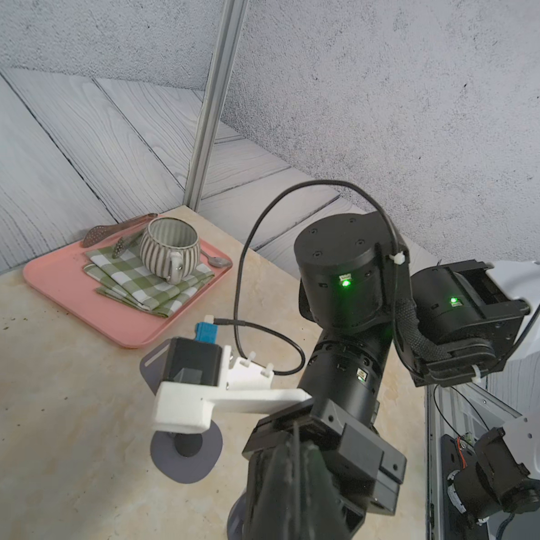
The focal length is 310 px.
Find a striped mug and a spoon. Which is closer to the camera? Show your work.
Striped mug: pixel (168, 249), depth ≈ 49.7 cm
Spoon: pixel (218, 262), depth ≈ 63.5 cm
Comparison: 49.7 < 63.5
Answer: striped mug
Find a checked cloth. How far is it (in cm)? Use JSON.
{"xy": [142, 292], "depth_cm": 49.2}
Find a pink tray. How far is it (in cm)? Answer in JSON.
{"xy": [57, 277], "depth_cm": 45.6}
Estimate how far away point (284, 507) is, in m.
0.068
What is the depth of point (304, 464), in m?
0.083
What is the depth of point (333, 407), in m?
0.162
